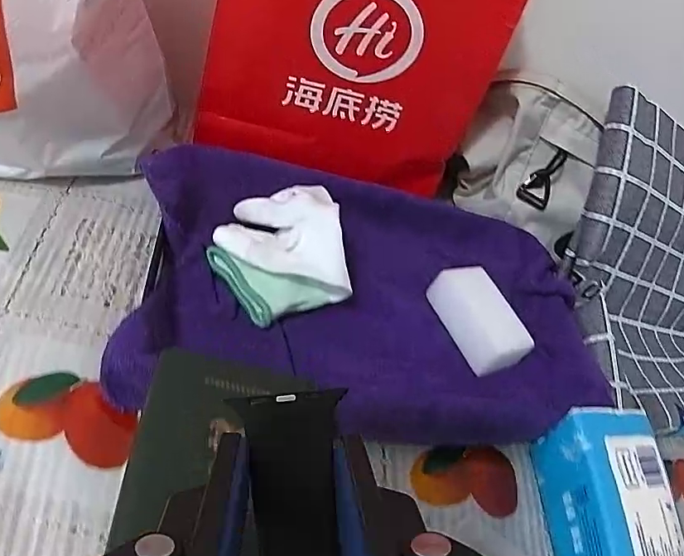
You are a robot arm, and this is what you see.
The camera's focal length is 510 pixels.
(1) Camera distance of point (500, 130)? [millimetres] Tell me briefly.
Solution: Roughly 460 mm from the viewpoint.
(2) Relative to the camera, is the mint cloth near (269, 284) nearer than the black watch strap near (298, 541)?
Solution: No.
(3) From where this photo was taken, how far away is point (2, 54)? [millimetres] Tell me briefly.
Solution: Close to 241 mm.
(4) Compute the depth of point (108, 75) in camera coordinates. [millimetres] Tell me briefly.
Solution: The camera is 302 mm from point (108, 75).
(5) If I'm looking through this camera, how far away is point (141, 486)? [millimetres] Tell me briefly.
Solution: Looks like 175 mm.
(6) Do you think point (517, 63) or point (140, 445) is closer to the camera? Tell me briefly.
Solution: Looks like point (140, 445).
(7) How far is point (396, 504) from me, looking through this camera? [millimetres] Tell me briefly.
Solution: That's 87 mm.
